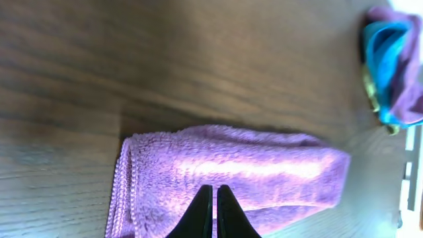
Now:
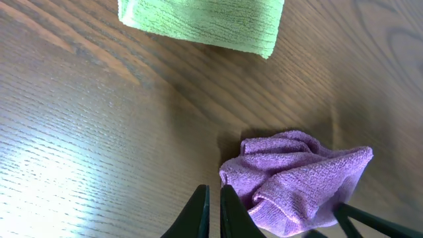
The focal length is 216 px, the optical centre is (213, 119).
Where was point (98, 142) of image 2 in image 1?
out of view
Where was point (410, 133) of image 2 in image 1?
[307, 55]
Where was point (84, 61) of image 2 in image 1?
out of view
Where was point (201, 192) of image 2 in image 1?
on the gripper
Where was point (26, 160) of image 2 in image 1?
out of view
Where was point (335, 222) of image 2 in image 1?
out of view
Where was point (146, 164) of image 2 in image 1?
out of view
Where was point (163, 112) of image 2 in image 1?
out of view
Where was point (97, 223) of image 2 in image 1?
out of view
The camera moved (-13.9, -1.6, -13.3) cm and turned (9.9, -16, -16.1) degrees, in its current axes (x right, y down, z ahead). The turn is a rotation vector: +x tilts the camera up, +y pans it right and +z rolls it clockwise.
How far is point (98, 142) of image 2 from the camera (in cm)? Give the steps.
Same point in image 1: out of view, so can't triangulate
Depth ~ 19.6 cm
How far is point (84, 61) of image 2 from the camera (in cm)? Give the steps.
Same point in image 1: out of view, so can't triangulate
Depth ~ 18.8 cm
